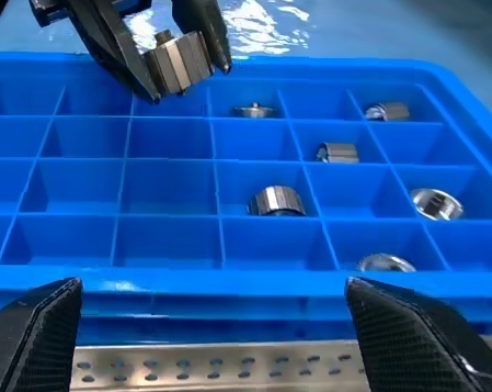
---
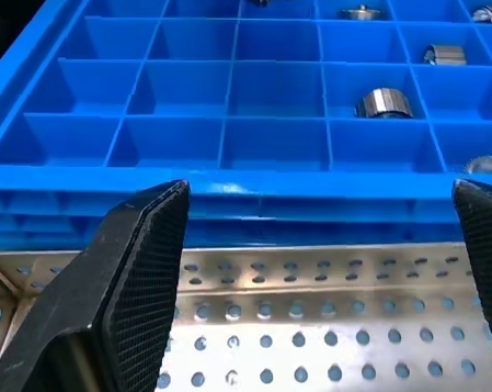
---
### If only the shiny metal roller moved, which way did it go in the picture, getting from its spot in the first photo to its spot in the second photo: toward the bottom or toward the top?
toward the top

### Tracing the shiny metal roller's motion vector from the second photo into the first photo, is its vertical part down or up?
down

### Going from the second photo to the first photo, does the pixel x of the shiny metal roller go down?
yes

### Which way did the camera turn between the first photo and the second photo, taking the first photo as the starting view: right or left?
left

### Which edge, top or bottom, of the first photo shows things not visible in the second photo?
top

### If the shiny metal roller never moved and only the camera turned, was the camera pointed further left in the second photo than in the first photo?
yes

